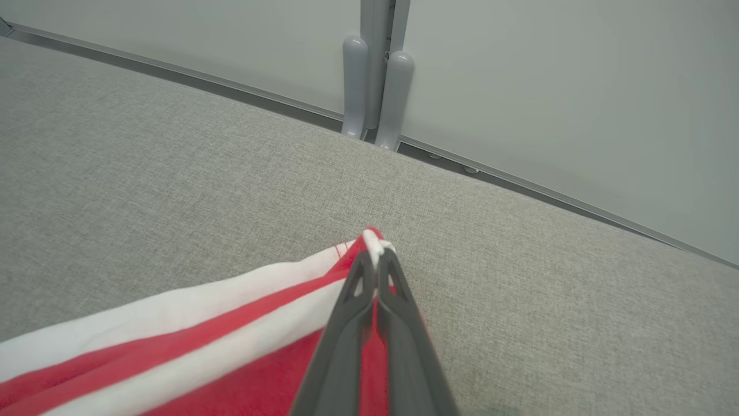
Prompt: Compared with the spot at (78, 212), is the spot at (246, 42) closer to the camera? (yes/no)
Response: no

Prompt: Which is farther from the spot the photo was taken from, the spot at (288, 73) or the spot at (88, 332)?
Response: spot at (288, 73)

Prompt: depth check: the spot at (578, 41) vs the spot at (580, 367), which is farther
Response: spot at (578, 41)

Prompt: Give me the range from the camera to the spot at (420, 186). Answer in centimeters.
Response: 18.2

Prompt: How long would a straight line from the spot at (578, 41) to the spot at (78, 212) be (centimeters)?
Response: 46.1

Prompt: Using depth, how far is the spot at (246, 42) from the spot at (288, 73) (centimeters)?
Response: 7.8

